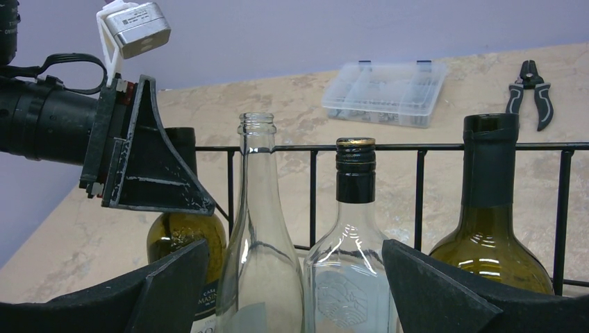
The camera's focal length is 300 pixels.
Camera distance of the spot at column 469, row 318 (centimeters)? 7.3
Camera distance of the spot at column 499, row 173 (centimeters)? 17.8
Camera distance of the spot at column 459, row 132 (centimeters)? 48.2
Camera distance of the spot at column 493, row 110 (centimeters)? 48.9
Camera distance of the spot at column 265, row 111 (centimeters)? 68.9
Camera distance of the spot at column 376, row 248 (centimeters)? 21.4
